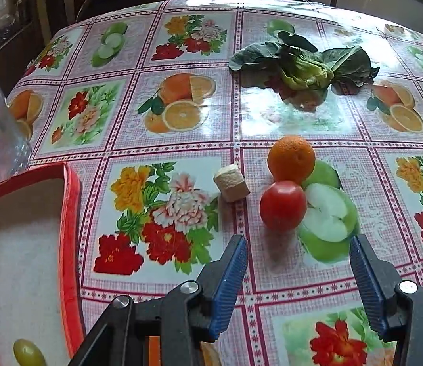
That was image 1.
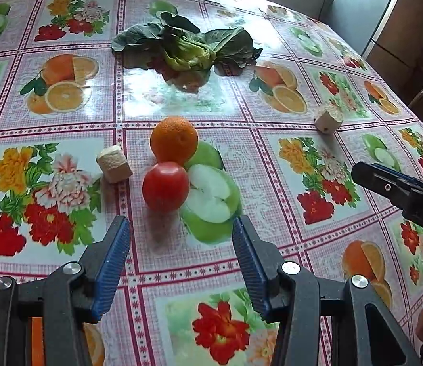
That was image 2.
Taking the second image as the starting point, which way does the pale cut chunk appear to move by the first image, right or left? right
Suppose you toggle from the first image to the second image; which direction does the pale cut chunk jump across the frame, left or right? left
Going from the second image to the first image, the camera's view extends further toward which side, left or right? left
